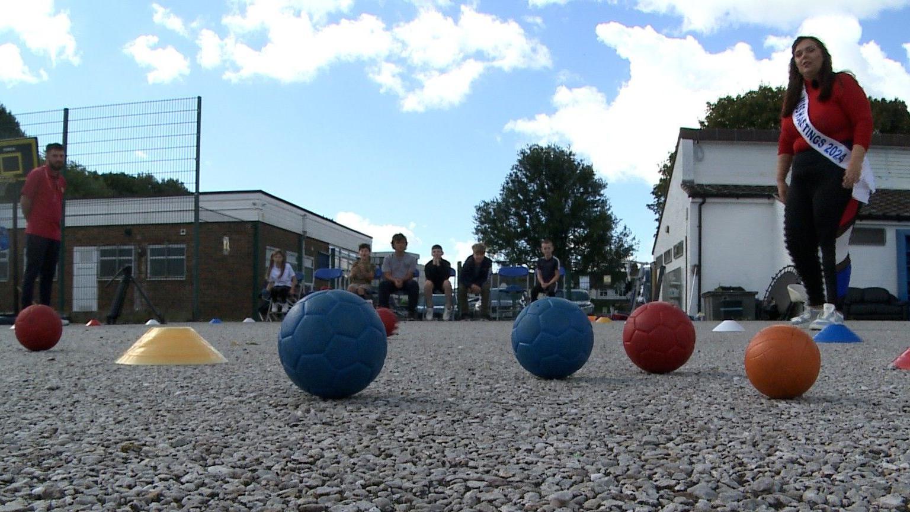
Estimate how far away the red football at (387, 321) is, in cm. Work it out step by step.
Endpoints: (378, 307), (391, 336)
Actual size ~ 34.7 cm
Size in the image = sqrt((391 - 378)**2 + (336 - 307)**2) = 32 px
Focal length ~ 780 px
Depth = focal length * actual size / size in the image = 780 * 34.7 / 32 = 845.8 cm
